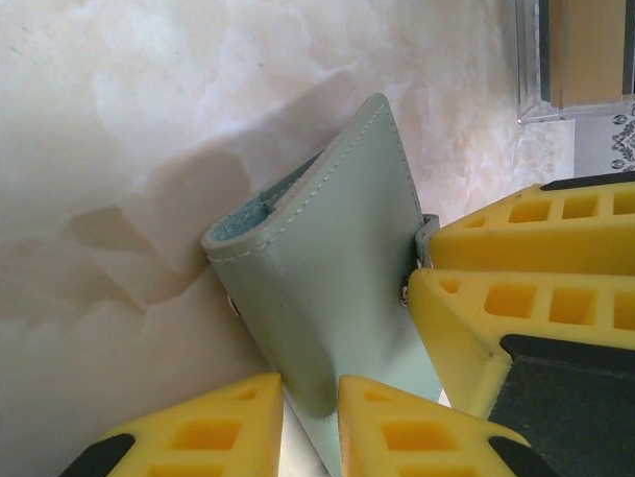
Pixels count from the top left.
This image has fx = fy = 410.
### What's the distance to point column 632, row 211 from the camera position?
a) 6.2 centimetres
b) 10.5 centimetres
b)

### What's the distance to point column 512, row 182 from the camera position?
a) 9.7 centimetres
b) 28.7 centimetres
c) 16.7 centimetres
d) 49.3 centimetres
b)

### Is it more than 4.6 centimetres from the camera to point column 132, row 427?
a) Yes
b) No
a)

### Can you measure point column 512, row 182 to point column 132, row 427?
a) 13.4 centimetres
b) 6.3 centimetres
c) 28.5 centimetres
c)

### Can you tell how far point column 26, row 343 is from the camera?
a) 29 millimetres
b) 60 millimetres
b)

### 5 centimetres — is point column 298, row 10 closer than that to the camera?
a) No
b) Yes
a)

